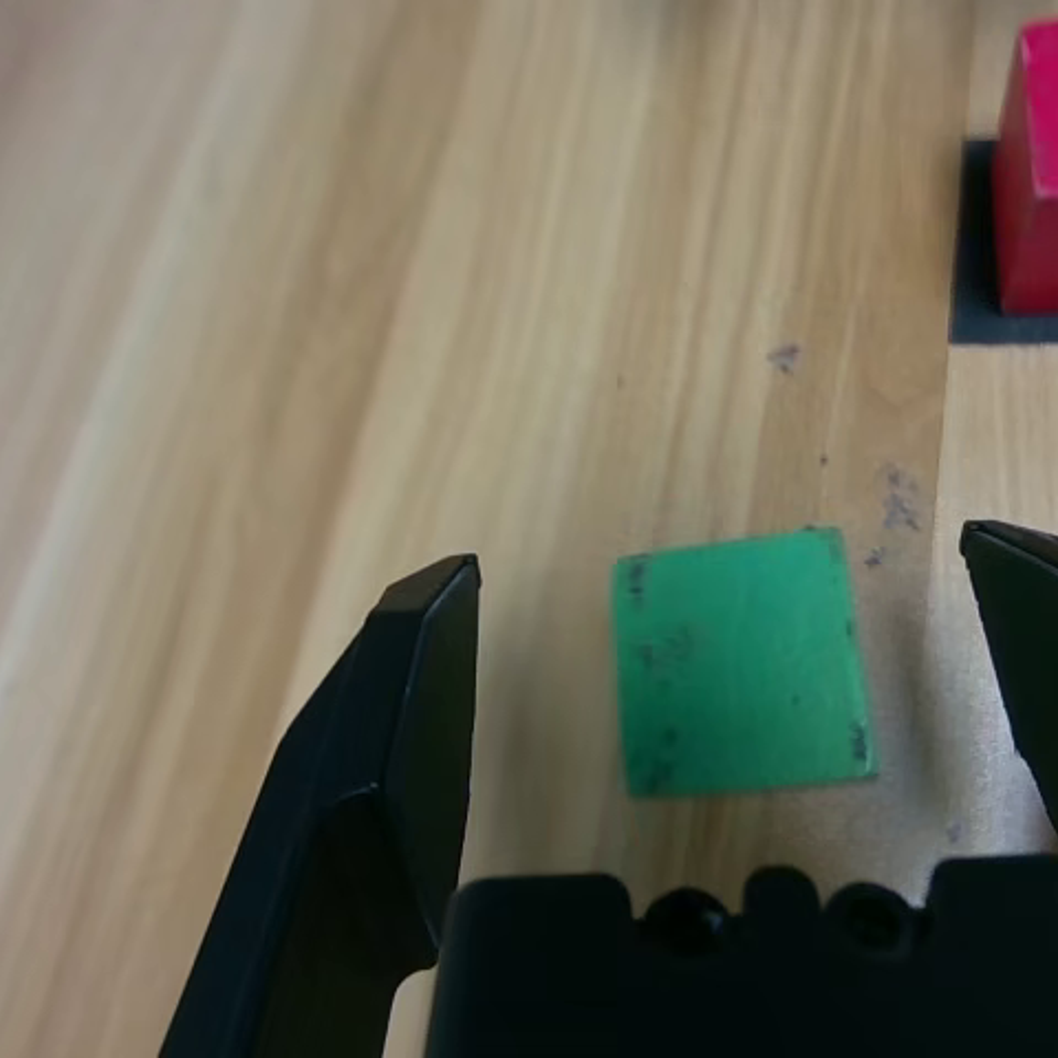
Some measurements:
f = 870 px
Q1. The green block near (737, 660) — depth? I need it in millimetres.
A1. Seen from the camera, the green block near (737, 660) lies at a depth of 138 millimetres.

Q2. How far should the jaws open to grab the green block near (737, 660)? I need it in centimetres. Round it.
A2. The breadth of the green block near (737, 660) is about 4 centimetres.

